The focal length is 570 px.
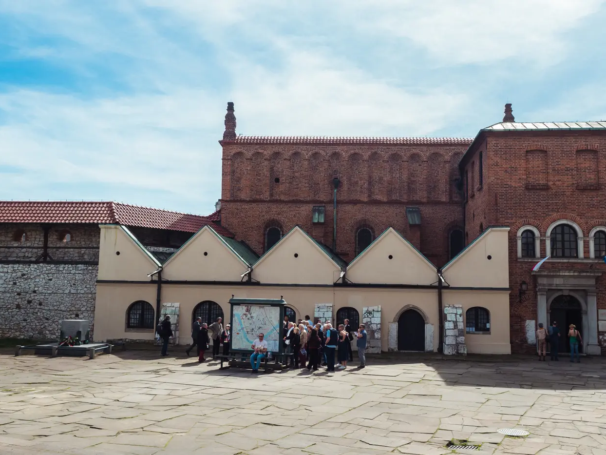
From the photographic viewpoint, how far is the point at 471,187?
95.3ft

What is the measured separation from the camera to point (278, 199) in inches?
1272

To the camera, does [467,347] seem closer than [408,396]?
No

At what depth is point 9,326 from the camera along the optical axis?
87.7ft

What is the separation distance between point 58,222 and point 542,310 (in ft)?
71.5

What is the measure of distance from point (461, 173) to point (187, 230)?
15431 mm

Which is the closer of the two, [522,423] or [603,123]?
[522,423]

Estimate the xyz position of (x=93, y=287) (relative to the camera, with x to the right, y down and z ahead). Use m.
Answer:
(-9.76, 2.79, 26.58)

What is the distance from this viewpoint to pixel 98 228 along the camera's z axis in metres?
27.2

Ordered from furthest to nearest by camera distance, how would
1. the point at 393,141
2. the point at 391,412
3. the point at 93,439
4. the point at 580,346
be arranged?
1. the point at 393,141
2. the point at 580,346
3. the point at 391,412
4. the point at 93,439

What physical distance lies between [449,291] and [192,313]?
37.0ft

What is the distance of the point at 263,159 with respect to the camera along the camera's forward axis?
32726 millimetres

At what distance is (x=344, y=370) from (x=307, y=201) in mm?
15019

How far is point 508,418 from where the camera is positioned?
37.6 feet

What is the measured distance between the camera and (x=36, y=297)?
2670 cm

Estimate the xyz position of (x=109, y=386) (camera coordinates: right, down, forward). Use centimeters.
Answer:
(-501, 412, 1481)

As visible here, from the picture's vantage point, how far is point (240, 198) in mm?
32434

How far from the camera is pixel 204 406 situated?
12261 millimetres

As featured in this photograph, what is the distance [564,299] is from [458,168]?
10451 millimetres

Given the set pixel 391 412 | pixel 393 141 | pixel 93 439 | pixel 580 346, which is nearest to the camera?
pixel 93 439

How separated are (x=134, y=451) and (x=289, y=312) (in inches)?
650

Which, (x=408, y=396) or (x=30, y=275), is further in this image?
(x=30, y=275)

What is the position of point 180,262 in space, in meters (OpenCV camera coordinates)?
(-5.52, 1.57, 25.79)
